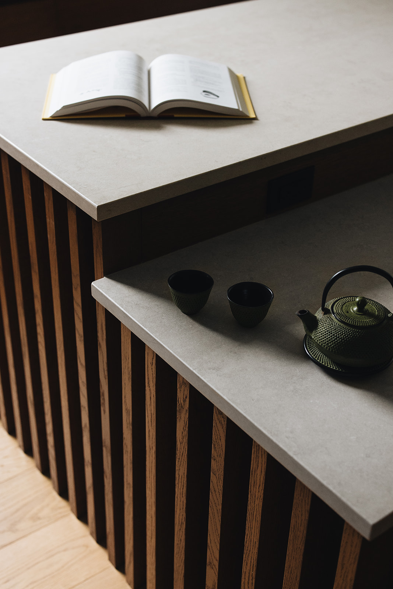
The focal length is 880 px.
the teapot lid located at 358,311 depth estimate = 1230 mm
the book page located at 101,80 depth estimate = 1596 mm
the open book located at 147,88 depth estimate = 1636 mm
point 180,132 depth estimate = 1551 mm
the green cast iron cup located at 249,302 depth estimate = 1346 mm
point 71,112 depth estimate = 1574 mm
